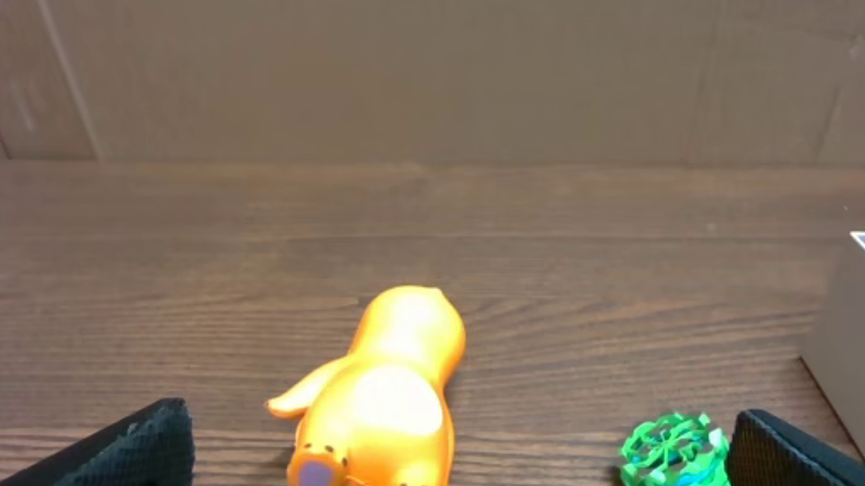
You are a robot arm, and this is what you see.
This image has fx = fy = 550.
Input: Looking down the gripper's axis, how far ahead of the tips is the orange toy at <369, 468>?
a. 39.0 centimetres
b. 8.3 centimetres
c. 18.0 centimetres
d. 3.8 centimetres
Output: b
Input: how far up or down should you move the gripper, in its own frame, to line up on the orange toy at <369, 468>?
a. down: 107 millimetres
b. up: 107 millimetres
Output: a
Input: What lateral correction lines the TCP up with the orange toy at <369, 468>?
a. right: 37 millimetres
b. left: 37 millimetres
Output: b
